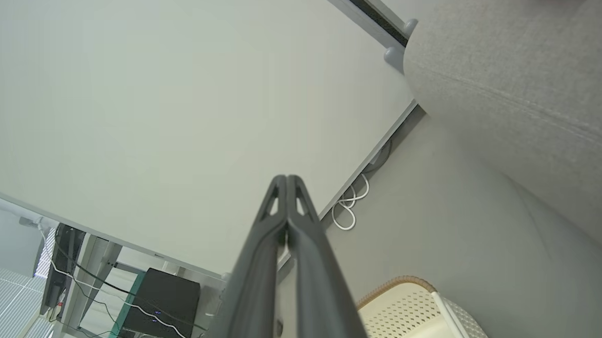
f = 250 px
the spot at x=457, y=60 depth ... 28 cm.
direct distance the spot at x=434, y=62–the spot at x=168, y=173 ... 73 cm.
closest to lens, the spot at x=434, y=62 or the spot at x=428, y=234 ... The spot at x=434, y=62.
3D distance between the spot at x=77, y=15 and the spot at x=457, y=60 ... 76 cm.
